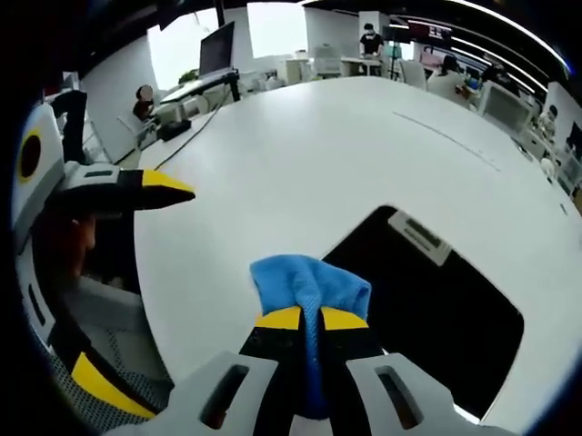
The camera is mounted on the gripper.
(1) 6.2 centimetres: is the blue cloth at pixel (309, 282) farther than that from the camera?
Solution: Yes.
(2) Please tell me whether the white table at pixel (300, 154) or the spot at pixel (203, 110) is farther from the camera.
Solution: The spot at pixel (203, 110).
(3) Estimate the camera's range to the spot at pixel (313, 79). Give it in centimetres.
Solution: 273 centimetres.
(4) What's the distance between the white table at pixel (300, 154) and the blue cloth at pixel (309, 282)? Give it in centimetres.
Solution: 20 centimetres.
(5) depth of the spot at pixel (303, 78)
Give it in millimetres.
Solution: 3706 millimetres.
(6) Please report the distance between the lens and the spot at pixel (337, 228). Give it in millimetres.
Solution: 180 millimetres.
